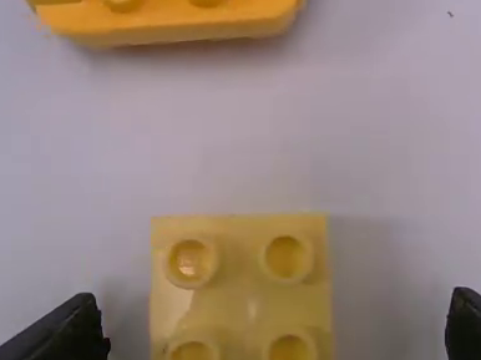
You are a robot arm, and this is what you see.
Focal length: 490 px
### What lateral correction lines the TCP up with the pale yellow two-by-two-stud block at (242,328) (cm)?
0.6 cm left

